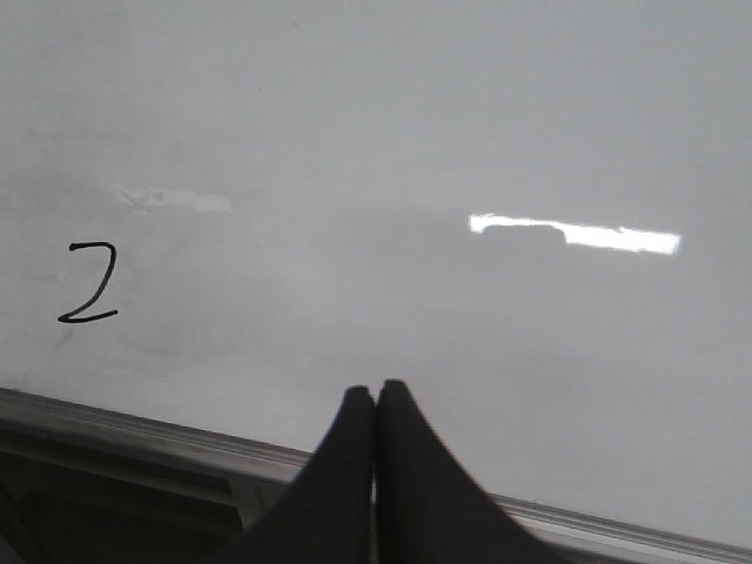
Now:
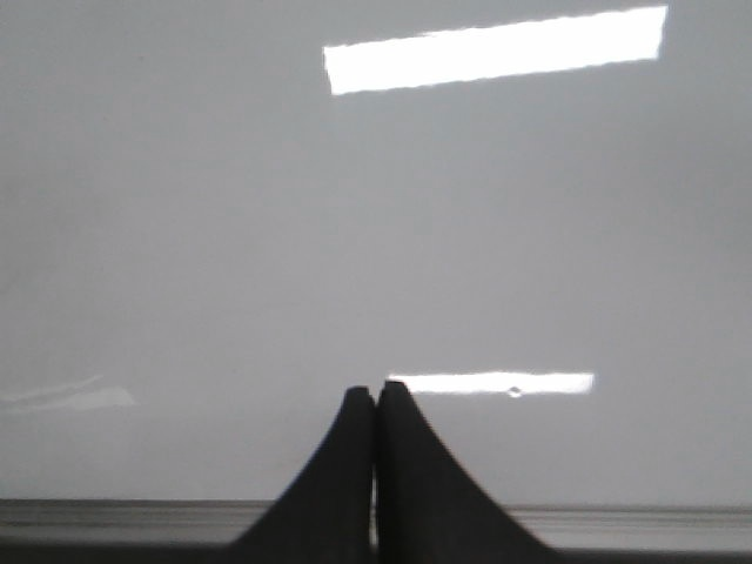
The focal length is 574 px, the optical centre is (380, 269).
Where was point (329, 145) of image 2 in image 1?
[474, 156]
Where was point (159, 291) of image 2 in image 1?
[300, 277]
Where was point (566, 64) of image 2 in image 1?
out of view
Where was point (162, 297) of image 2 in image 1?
[303, 282]
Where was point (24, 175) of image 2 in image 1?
[177, 144]
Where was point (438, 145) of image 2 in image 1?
[590, 172]
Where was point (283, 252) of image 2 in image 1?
[417, 259]
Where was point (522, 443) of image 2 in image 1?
[618, 469]
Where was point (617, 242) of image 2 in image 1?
out of view
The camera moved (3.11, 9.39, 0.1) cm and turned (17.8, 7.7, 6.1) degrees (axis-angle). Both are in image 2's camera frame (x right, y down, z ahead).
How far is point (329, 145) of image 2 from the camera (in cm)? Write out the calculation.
In image 1: (474, 156)
Lens distortion: small
Without the rotation = (474, 156) rotated by (-17.8, -7.7, -6.1) degrees = (392, 331)
Shift in y = 331 - 145 = 186 px
Pixels from centre = 331 - 269 = 62 px
Depth = (focal length * move down - pixels from centre * move ahead) / shift = (574 * 9.39 - 62 * 0.1) / 186 = (5389.86 - 6.2) / 186 = 5383.66 / 186 = 28.9 cm
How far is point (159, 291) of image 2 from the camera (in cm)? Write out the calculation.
In image 1: (300, 277)
Lens distortion: small
Without the rotation = (300, 277) rotated by (-17.8, -7.7, -6.1) degrees = (223, 479)
Shift in y = 479 - 291 = 188 px
Pixels from centre = 479 - 269 = 210 px
Depth = (focal length * move down - pixels from centre * move ahead) / shift = (574 * 9.39 - 210 * 0.1) / 188 = (5389.86 - 21) / 188 = 5368.86 / 188 = 28.6 cm
